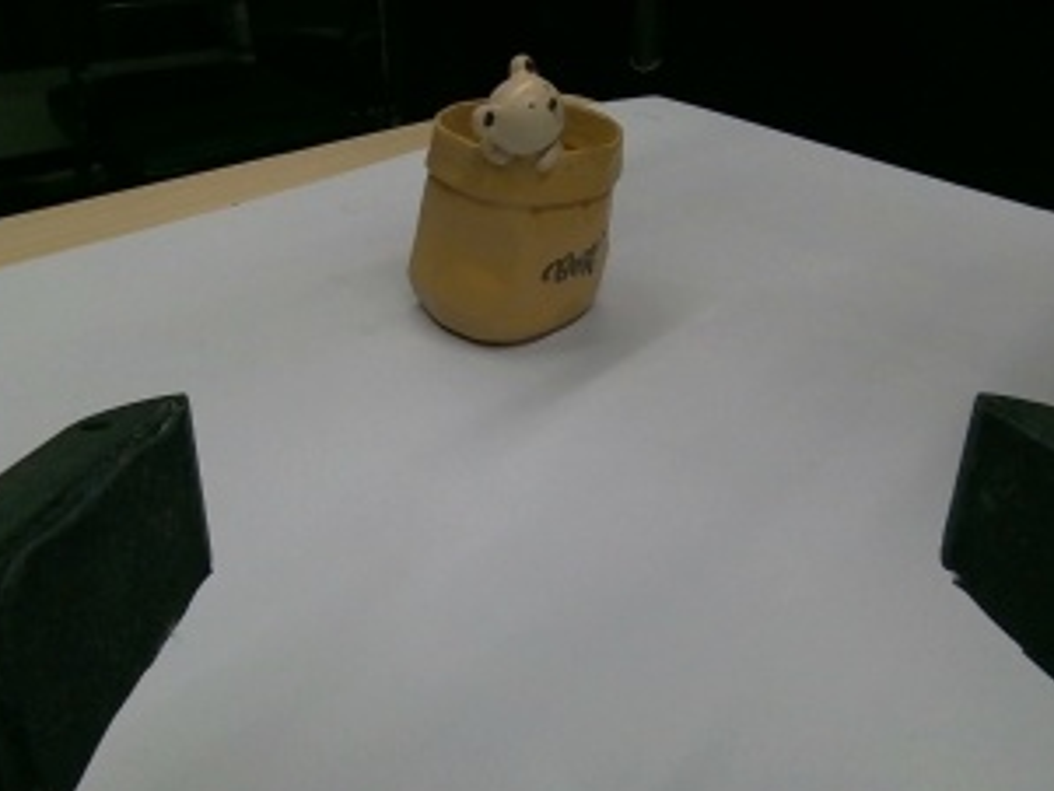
Q: What's the overall length of the cup in m? Number only.
A: 0.101
Q: How wide is the cup, for grasping purposes in m? Number only.
A: 0.071
Q: Taking depth into account, what's the distance between the small cream figurine at x=516, y=117 and the cup at x=512, y=239 in m? Number only.
A: 0.046
